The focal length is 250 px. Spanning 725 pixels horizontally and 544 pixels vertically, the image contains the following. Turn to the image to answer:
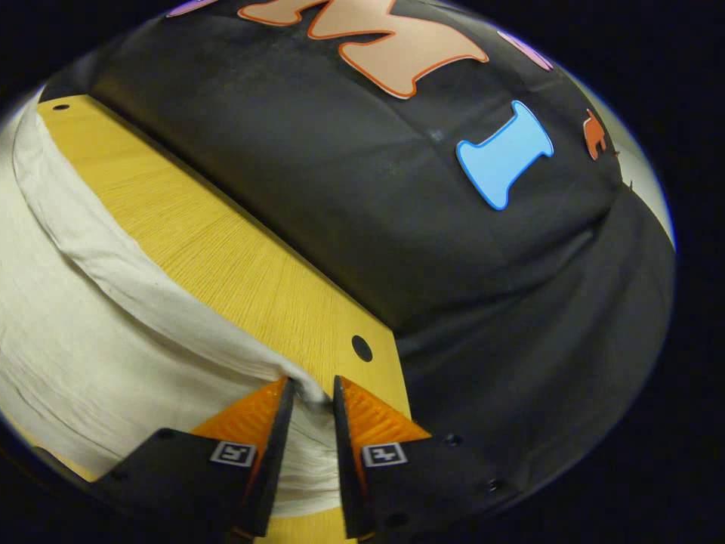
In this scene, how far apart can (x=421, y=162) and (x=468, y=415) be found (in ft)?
2.278

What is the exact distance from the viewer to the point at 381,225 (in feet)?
1.167

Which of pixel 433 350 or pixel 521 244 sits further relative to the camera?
pixel 433 350

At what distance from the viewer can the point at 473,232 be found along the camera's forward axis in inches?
15.37

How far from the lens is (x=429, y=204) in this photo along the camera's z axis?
1.115 feet

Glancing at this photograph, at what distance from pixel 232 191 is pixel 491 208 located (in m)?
0.420

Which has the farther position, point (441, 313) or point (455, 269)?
point (441, 313)

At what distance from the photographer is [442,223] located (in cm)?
36.5

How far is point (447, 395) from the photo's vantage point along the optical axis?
602 mm

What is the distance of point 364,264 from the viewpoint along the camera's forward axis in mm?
411

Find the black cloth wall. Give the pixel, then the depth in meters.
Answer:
(360, 189), 0.312 meters

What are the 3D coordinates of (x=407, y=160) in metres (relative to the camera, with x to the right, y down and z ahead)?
(0.067, -0.168, 0.291)

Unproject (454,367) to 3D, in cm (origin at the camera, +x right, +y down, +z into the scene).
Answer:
(29.3, 32.0, 64.8)

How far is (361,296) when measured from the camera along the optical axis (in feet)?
1.553

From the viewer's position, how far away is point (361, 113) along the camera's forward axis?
0.788 feet

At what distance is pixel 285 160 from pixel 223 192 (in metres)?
0.120

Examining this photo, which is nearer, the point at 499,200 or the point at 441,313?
the point at 499,200

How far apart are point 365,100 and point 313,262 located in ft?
0.986
